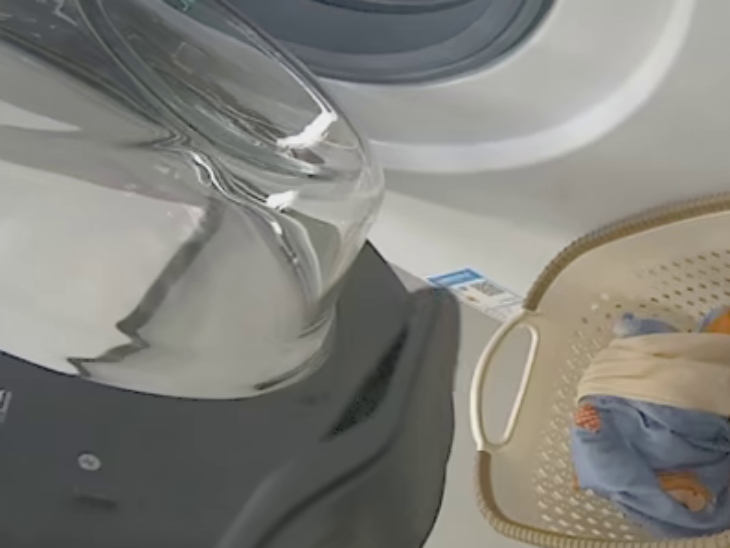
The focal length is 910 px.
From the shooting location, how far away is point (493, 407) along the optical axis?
2.121ft

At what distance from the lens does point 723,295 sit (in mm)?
622

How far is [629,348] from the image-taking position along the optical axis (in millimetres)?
558

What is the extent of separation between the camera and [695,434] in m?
0.545

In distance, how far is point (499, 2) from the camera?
0.496 m

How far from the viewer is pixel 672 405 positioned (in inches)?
21.31

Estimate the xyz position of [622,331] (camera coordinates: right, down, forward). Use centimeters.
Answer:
(16.2, 3.9, 57.3)

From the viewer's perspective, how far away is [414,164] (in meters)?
0.659

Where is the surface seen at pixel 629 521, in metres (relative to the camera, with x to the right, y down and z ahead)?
(0.172, 0.164, 0.597)

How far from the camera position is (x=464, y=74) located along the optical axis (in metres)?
0.573

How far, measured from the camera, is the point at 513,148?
0.606 metres
